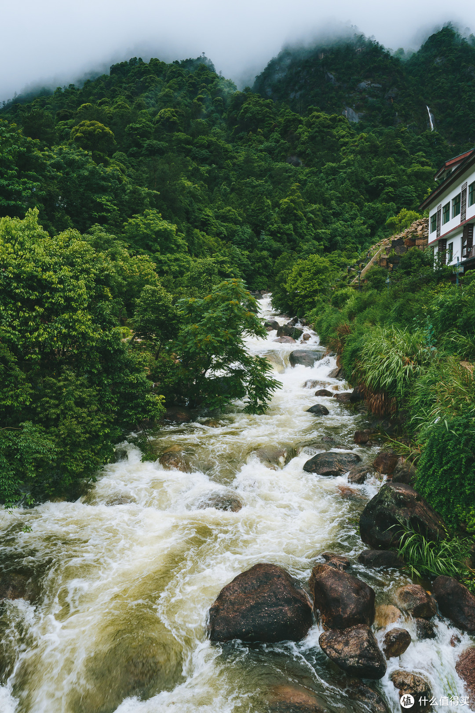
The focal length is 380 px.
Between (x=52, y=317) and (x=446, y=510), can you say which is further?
(x=52, y=317)

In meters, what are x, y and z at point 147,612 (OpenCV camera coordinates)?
(-1.48, 4.19, 6.14)

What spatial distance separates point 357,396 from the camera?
15.4 meters

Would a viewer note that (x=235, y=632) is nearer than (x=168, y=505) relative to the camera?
Yes

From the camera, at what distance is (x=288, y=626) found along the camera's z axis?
18.8 feet

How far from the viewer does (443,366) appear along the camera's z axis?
32.2 ft

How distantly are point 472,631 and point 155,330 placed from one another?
11.8 metres

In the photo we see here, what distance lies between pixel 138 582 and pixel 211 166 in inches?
2938

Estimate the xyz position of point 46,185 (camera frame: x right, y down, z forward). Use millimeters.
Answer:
(-13457, -12029, 26500)

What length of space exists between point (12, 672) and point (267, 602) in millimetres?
3794

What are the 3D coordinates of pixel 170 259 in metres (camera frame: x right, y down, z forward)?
(-5.68, -8.30, 32.00)

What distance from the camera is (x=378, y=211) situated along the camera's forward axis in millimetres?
65188

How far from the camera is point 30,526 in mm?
8414

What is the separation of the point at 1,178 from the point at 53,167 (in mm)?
9459

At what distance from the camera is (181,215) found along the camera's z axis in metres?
44.4

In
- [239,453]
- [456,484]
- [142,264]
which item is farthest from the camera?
[142,264]

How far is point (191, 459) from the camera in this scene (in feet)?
36.5

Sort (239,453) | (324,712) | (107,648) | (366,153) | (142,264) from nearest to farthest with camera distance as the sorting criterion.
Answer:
(324,712), (107,648), (239,453), (142,264), (366,153)

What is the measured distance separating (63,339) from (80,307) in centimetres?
89

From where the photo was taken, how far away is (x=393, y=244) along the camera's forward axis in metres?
32.2

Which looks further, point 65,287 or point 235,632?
point 65,287

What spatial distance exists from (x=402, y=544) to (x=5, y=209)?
84.8ft

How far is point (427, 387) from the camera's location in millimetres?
9695
